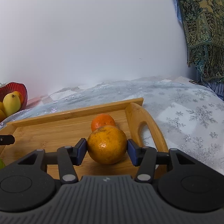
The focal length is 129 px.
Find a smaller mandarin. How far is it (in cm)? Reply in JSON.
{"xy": [103, 121], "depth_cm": 19.9}
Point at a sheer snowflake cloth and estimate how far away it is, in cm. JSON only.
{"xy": [194, 112], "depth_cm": 23.5}
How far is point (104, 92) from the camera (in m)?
0.399
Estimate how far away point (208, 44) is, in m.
0.310
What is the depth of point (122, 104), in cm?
26.6
